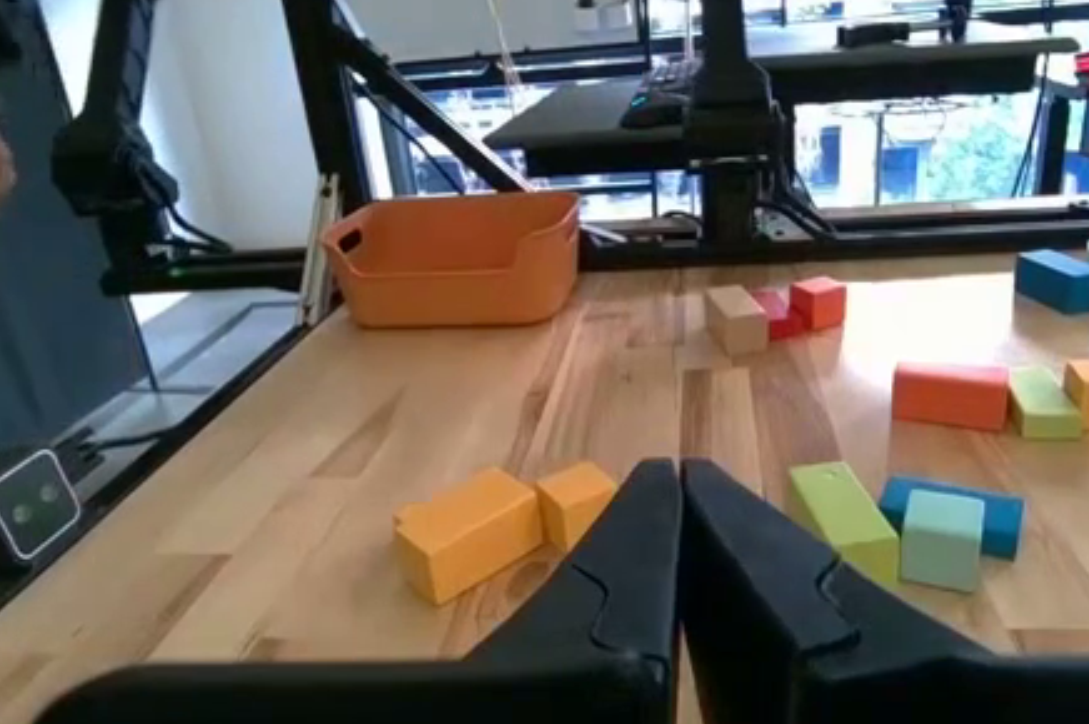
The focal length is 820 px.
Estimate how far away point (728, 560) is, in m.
0.076
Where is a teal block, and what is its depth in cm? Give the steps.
Pixel: (945, 523)
Opposite edges: (938, 586), (945, 496)
Size in the image = √((945 - 938)² + (586 - 496)²) = 90 px
Real size ≈ 3.7 cm
Depth = focal length · real size / size in the image = 820 · 3.7 / 90 = 33.7 cm
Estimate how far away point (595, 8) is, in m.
3.101
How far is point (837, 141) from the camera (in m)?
3.340
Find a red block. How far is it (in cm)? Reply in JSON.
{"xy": [945, 393], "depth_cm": 45.3}
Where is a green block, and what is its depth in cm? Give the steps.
Pixel: (845, 518)
Opposite edges: (805, 468), (893, 585)
Size in the image = √((893 - 805)² + (585 - 468)²) = 146 px
Real size ≈ 6.4 cm
Depth = focal length · real size / size in the image = 820 · 6.4 / 146 = 35.9 cm
